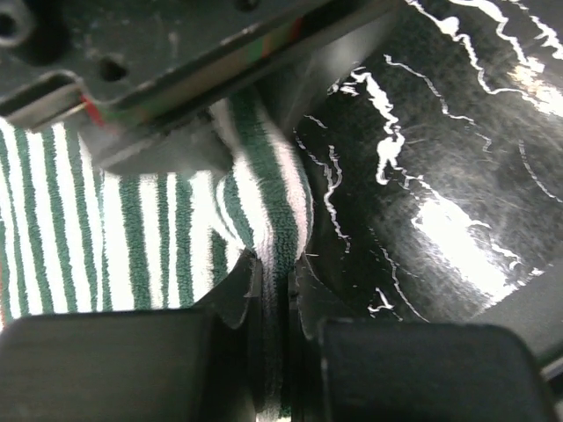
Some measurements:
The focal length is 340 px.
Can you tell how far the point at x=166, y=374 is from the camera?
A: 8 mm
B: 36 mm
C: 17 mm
B
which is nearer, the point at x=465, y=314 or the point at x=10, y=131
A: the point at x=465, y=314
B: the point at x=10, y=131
A
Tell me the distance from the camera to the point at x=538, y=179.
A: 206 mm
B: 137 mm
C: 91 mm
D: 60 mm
B
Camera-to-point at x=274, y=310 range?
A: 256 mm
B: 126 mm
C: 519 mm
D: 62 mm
B
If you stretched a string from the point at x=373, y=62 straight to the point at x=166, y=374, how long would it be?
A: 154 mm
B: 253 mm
A
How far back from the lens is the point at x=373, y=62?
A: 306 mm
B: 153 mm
B
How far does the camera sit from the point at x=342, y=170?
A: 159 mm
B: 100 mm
A
